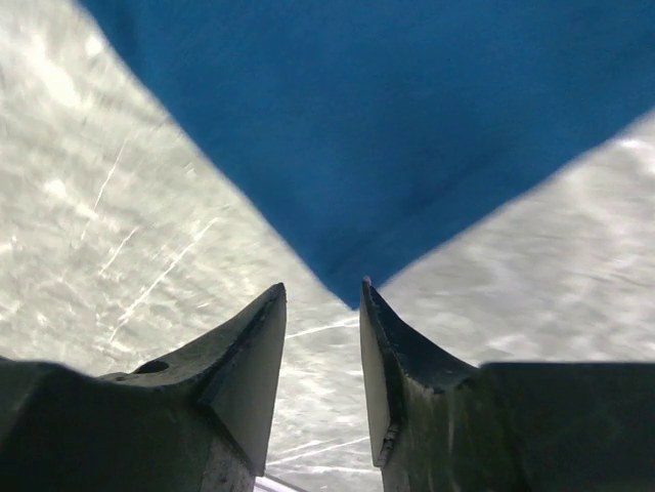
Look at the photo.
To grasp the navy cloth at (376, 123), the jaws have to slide right.
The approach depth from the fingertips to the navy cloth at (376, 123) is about 48 mm.
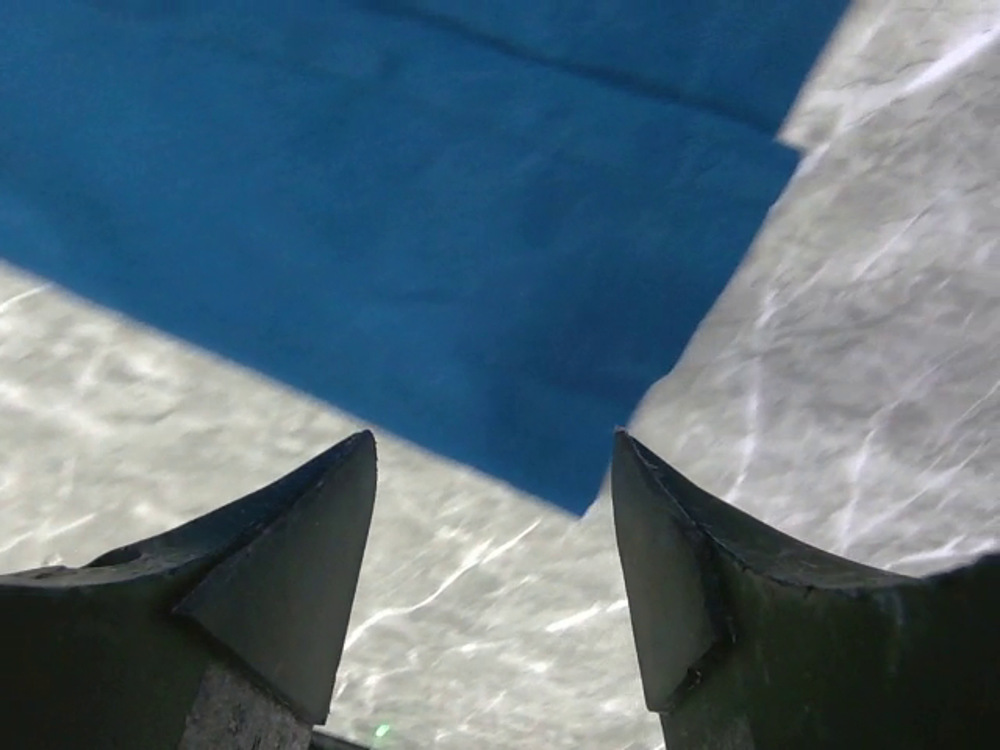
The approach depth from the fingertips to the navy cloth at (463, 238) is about 54 mm.
